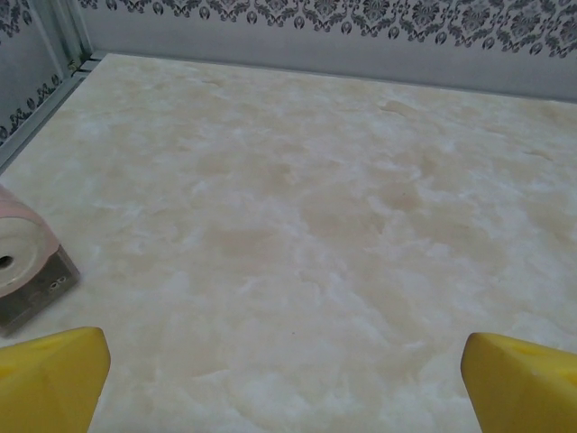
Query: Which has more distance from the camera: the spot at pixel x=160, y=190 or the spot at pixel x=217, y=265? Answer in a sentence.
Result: Looking at the spot at pixel x=217, y=265 and the spot at pixel x=160, y=190, the one further back is the spot at pixel x=160, y=190.
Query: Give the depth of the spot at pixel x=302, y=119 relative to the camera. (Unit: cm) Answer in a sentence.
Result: The distance between the lens and the spot at pixel x=302, y=119 is 38.3 cm.
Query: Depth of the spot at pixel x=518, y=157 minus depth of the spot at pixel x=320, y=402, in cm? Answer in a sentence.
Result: Depth-wise, the spot at pixel x=518, y=157 exceeds the spot at pixel x=320, y=402 by 16.0 cm.
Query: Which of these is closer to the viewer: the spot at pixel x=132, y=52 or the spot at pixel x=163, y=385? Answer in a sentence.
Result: For the spot at pixel x=132, y=52 versus the spot at pixel x=163, y=385, closer to the camera is the spot at pixel x=163, y=385.
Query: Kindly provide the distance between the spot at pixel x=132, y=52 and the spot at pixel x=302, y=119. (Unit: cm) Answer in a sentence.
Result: distance from the spot at pixel x=132, y=52 to the spot at pixel x=302, y=119 is roughly 28.1 cm
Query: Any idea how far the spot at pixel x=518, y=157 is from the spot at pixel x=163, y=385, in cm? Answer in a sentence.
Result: Between the spot at pixel x=518, y=157 and the spot at pixel x=163, y=385, the distance is 38.8 cm.
